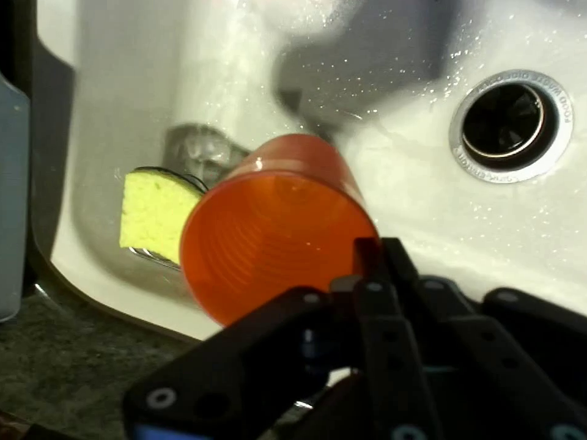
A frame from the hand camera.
In this photo, does the spot at pixel 572,188 lie less than 90 cm from the point the shot was taken from?
(A) Yes
(B) No
Answer: (A) Yes
Using depth, how far is the cup @ 271,239 from the yellow sponge @ 155,214?
(A) 16.5 cm
(B) 11.1 cm
(C) 7.5 cm
(D) 24.5 cm
Answer: (A) 16.5 cm
Which is nearer to us in this shot, the cup @ 271,239 or the yellow sponge @ 155,214?
(A) the yellow sponge
(B) the cup
Answer: (B) the cup
Along the viewing direction, how far away is the spot at pixel 389,43?
(A) 14.2 cm
(B) 24.7 cm
(C) 75.0 cm
(D) 43.0 cm
Answer: (D) 43.0 cm
How far into the scene is the spot at pixel 435,287, counting from the camera?
(A) 27.8 cm
(B) 12.7 cm
Answer: (B) 12.7 cm
